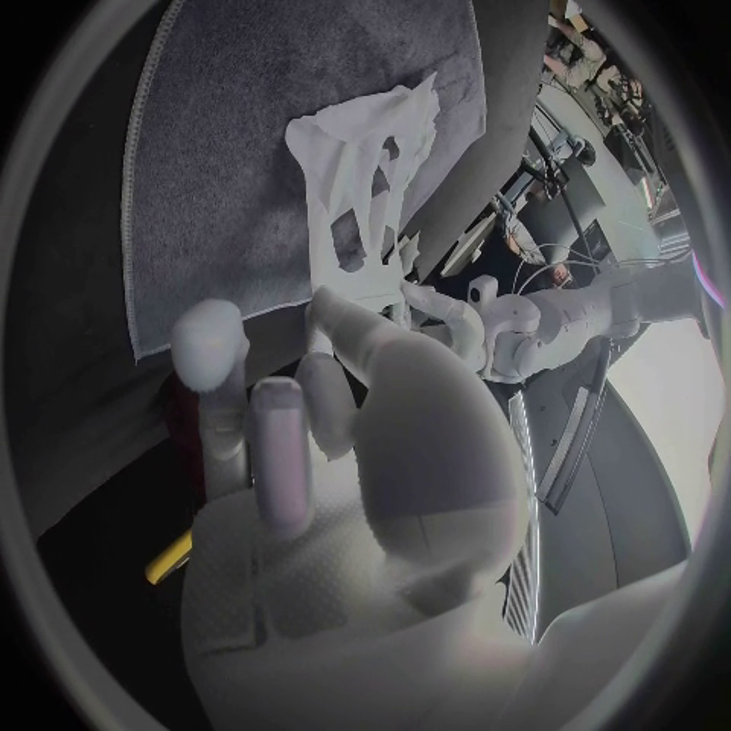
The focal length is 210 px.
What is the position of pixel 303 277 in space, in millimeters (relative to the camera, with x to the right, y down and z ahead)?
(-59, -75, 210)

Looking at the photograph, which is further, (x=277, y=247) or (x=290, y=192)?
(x=277, y=247)

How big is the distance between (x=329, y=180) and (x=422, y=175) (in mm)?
142

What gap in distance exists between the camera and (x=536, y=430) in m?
1.546

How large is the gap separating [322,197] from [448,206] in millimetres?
298

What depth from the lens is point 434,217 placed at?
321 mm

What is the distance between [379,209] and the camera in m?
0.199

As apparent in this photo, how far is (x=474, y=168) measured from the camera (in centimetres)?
25.9

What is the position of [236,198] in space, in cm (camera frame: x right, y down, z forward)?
(-7.5, -8.2, 9.7)

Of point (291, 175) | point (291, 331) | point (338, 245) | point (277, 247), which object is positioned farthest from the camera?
point (291, 331)

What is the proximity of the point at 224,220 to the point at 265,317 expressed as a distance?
0.119 m

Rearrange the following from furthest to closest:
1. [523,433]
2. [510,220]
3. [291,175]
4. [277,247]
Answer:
1. [523,433]
2. [510,220]
3. [277,247]
4. [291,175]

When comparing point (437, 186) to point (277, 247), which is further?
point (437, 186)

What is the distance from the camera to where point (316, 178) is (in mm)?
125

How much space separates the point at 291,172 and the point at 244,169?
1.34 inches

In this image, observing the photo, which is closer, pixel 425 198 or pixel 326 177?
pixel 326 177

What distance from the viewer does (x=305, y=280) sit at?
0.215 metres

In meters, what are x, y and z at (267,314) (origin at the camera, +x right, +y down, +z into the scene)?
(-0.102, -0.045, 0.212)

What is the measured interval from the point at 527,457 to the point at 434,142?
2.162 meters

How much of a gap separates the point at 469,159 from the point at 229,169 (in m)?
0.329

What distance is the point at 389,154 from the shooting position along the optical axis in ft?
0.483

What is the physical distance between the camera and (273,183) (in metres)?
0.108

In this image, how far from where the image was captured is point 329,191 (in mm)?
136
